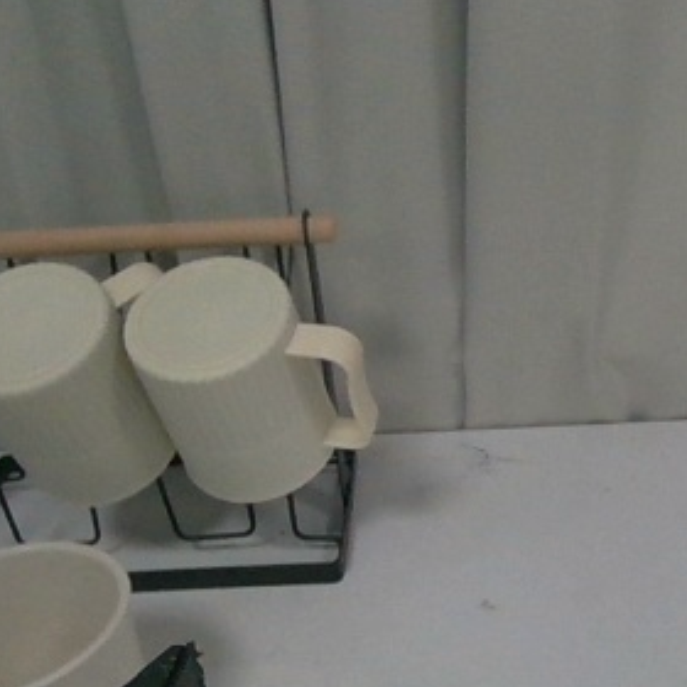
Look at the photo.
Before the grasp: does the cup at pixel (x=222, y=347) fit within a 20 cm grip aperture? yes
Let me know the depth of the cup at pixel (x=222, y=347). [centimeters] Somewhere near 41.8 cm.
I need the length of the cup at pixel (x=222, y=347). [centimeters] Around 11.6 cm long.
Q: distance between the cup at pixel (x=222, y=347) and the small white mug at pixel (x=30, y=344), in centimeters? ~8.2 cm
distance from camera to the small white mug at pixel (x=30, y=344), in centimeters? I'd estimate 41.6 cm.
